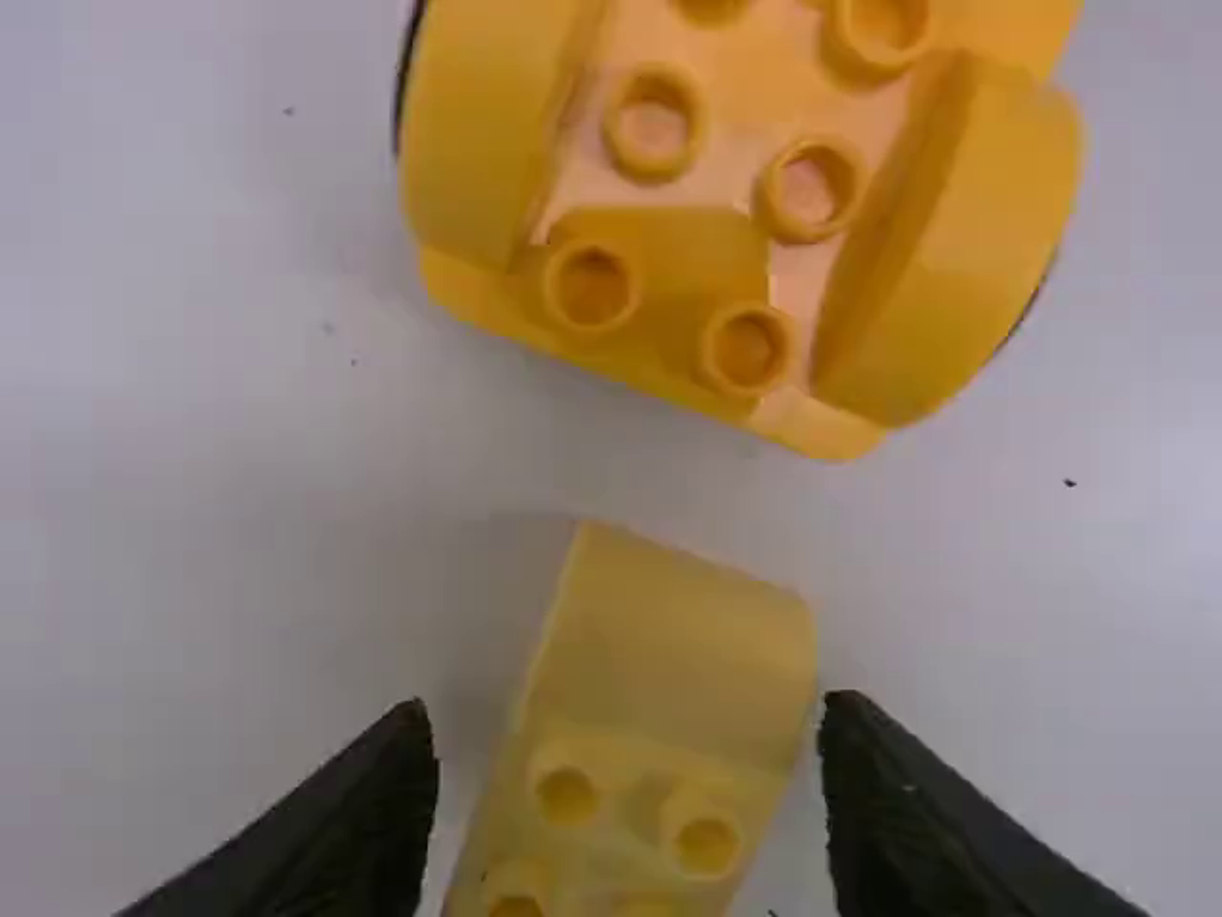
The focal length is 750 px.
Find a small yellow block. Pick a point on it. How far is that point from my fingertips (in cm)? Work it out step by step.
Where the fingertips would meet: pixel (631, 736), depth ~ 9.5 cm
Small yellow block: pixel (671, 658), depth ~ 8.6 cm
Forward = object depth - fingertip depth = 8.6 - 9.5 = -0.9 cm
Right of the fingertips ~ 0.5 cm
Down from the fingertips ~ -1.2 cm
Distance = sqrt(forward**2 + right**2 + down**2) = sqrt((-0.9)**2 + 0.5**2 + (-1.2)**2) = 1.6 cm
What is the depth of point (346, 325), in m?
0.093
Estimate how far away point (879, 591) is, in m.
0.101
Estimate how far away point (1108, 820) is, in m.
0.110
